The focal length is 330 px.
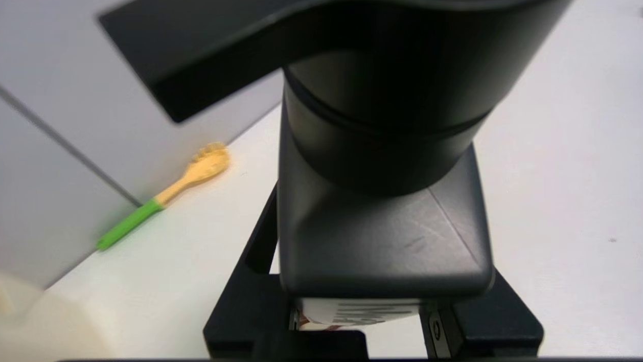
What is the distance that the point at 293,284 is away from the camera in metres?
0.09

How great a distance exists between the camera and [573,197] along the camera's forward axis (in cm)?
30.0

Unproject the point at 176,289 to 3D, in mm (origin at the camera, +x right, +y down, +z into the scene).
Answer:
(-142, 106, 319)

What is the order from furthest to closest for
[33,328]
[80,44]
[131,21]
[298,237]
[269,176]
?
[269,176]
[80,44]
[33,328]
[298,237]
[131,21]

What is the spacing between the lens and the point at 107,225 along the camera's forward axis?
1.193 ft

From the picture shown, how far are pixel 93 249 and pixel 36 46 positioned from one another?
0.724 feet

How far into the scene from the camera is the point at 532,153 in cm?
33.7

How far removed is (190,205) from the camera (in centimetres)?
37.8

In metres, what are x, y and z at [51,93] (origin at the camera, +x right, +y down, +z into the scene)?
(-0.218, -0.070, 0.264)

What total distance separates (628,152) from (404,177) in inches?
14.23

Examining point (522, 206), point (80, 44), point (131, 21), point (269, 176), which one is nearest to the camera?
point (131, 21)

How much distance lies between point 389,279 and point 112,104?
1.040 feet

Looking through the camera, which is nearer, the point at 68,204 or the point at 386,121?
the point at 386,121

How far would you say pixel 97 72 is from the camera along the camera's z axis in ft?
0.92

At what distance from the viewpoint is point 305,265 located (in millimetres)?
87

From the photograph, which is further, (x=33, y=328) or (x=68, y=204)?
(x=68, y=204)

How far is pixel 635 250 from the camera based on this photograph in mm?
264

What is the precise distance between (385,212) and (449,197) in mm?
19

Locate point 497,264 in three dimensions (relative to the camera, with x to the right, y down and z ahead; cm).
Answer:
(15.0, 7.2, 27.9)

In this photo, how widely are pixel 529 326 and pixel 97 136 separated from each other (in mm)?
354

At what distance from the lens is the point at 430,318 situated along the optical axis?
0.395ft

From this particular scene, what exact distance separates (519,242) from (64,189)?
42.2cm

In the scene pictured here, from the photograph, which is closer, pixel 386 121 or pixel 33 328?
pixel 386 121
